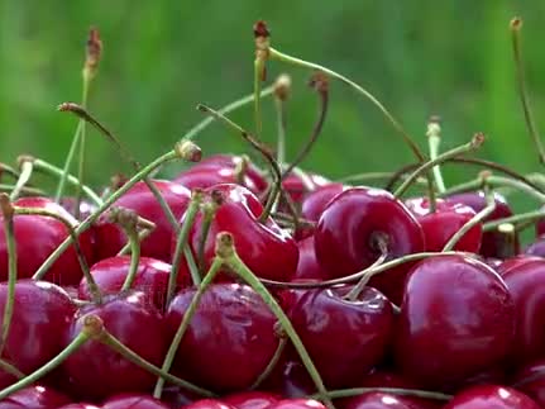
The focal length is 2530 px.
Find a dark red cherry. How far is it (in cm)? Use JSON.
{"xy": [453, 320], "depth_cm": 47.0}
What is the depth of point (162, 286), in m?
0.487
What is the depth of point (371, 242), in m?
0.497
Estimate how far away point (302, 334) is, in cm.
46.9
